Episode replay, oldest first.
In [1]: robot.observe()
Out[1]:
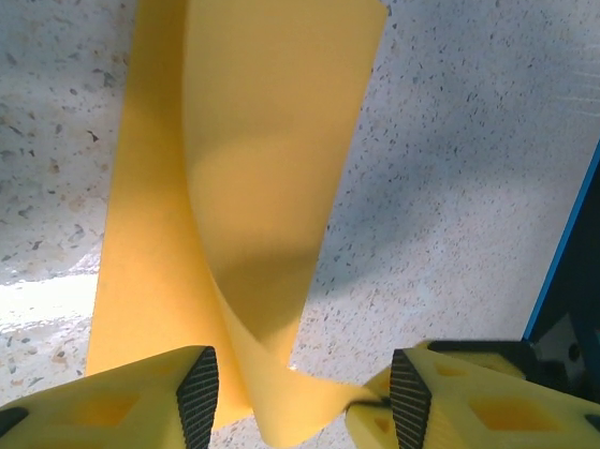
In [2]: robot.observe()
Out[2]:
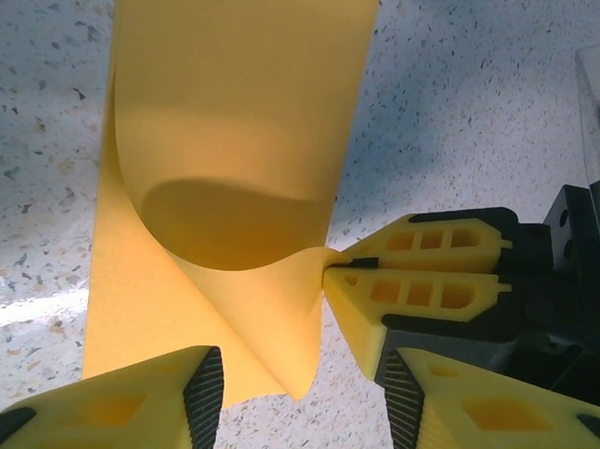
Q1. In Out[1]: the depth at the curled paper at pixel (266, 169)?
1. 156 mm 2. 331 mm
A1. 1. 156 mm

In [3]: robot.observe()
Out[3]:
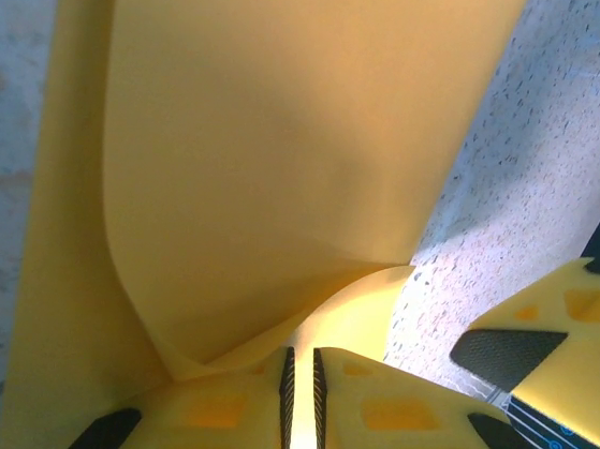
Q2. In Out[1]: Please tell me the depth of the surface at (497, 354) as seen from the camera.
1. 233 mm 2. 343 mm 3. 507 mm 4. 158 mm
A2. 4. 158 mm

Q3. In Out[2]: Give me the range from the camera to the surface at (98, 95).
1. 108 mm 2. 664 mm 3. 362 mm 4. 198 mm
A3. 1. 108 mm

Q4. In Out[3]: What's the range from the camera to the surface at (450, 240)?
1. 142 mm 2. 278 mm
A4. 1. 142 mm

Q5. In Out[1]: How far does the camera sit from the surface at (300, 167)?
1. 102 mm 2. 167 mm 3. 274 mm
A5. 2. 167 mm

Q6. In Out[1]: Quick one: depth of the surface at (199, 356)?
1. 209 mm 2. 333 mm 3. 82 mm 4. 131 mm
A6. 3. 82 mm

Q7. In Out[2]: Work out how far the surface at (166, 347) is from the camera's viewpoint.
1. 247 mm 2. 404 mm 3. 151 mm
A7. 3. 151 mm

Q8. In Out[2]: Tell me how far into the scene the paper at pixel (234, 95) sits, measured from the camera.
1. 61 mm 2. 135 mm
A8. 2. 135 mm

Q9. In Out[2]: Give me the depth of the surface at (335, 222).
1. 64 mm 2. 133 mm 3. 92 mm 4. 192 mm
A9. 4. 192 mm

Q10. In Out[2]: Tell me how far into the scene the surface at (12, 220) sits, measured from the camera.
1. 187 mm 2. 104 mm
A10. 2. 104 mm

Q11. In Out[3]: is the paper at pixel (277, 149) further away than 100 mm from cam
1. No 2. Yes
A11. 1. No

